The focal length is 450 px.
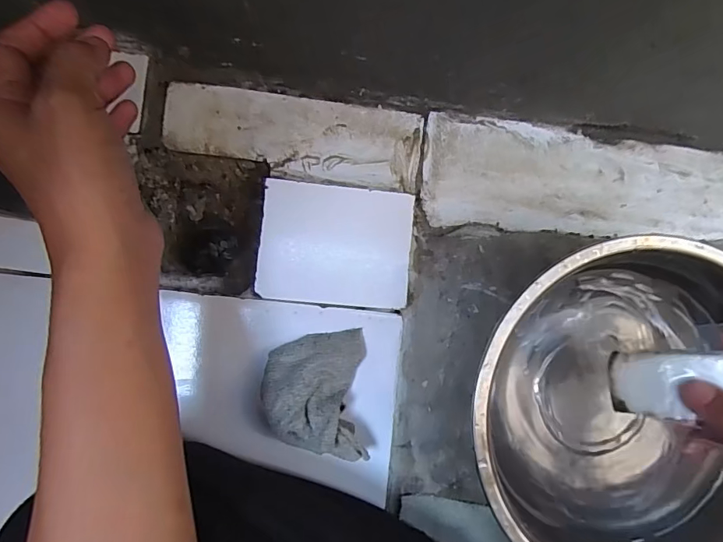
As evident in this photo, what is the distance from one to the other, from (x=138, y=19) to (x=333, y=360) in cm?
26.5

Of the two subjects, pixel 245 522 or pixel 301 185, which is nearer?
pixel 245 522

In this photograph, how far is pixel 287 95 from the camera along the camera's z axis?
0.376 metres

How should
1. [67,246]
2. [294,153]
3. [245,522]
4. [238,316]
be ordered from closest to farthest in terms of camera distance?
[67,246] < [245,522] < [238,316] < [294,153]

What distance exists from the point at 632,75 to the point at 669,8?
71mm

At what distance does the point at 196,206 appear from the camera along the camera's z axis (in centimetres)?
39.1

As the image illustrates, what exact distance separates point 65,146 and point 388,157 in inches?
9.63

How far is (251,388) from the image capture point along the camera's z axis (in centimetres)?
33.9

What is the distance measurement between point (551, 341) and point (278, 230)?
223mm

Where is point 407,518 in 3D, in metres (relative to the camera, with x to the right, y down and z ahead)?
(0.035, 0.188, 0.343)

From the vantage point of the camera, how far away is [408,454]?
352 mm

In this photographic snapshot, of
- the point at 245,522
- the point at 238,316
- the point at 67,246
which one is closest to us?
the point at 67,246

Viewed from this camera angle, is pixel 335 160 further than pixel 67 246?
Yes

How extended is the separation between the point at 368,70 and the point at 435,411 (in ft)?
0.876

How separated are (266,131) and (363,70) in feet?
0.311

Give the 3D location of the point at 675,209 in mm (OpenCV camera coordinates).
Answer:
(278, -54, 401)

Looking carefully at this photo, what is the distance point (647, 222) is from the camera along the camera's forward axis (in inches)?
15.71

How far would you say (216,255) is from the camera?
0.466m

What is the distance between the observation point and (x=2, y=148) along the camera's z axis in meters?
0.201

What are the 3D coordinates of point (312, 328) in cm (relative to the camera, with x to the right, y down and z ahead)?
(-3.7, 4.4, 34.5)

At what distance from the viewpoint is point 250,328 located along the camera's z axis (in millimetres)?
341

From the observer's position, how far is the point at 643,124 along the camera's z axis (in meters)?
0.382

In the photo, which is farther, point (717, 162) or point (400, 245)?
point (717, 162)
